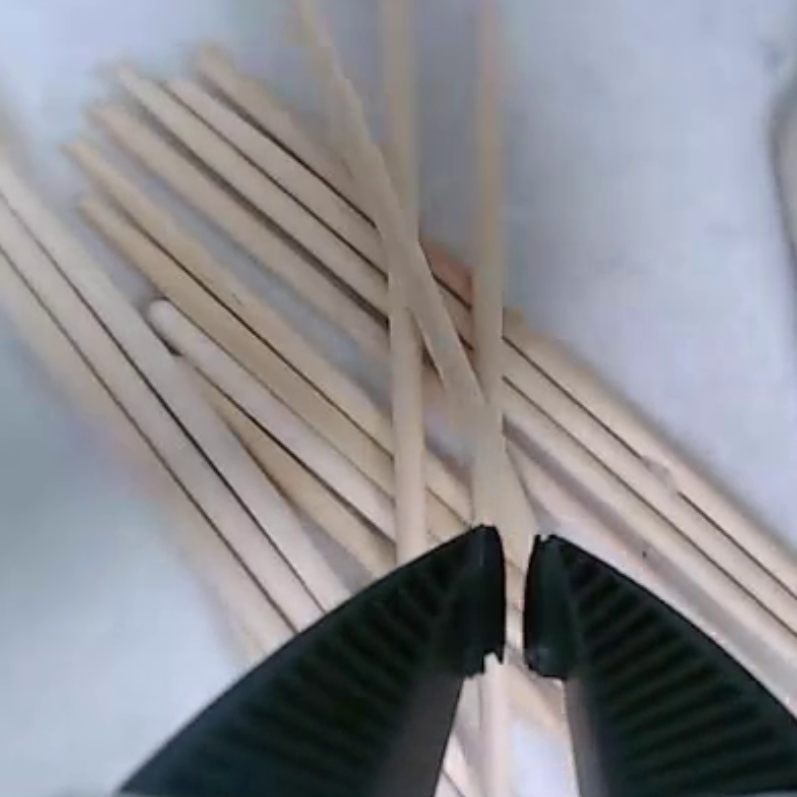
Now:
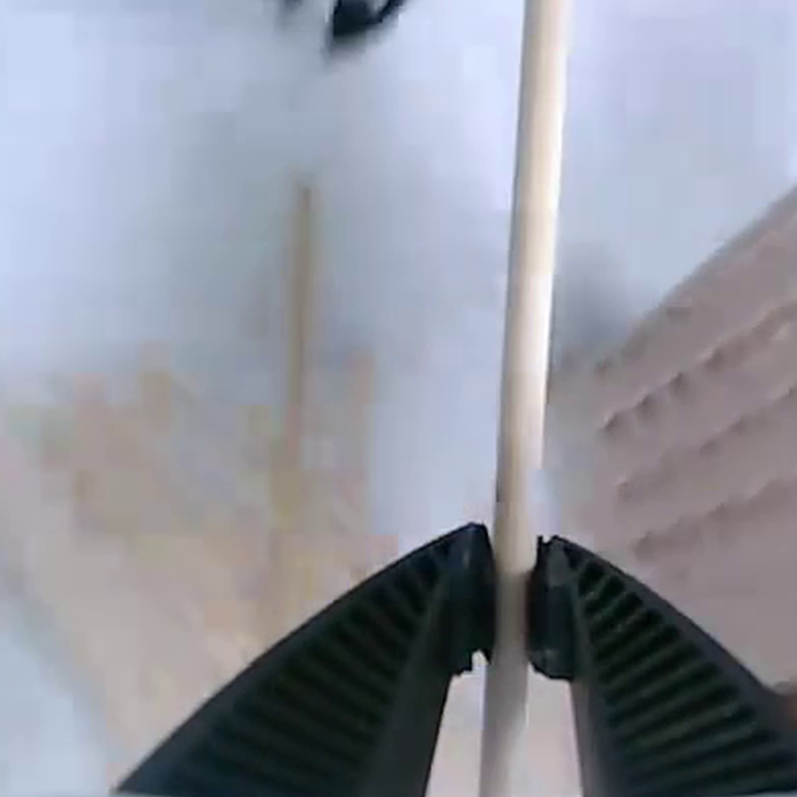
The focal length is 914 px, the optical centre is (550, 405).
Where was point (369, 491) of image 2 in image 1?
[540, 247]
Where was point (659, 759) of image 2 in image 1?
on the gripper
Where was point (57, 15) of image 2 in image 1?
out of view
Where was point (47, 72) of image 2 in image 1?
out of view
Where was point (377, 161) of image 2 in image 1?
out of view
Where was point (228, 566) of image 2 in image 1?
[349, 342]
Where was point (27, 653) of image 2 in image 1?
[92, 442]
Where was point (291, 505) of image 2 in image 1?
[434, 262]
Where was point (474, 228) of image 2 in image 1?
out of view
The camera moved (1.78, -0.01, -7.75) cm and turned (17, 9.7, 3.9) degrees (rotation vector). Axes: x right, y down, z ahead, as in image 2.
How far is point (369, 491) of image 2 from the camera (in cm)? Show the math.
In image 1: (540, 247)
Lens distortion: small
With the camera's turn undone = (540, 247) rotated by (-17, -9.7, -3.9) degrees = (381, 527)
Shift in y = 527 - 491 = 36 px
Pixels from centre = 527 - 405 = 122 px
Depth = (focal length * move down - pixels from centre * move ahead) / shift = (914 * (-0.01) - 122 * (-7.75)) / 36 = (-9.14 - (-945.5)) / 36 = 936.36 / 36 = 26.0 cm
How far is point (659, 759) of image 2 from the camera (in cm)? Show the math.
In image 1: it moves with the camera, so can't triangulate
Estimated depth ≈ 8.6 cm
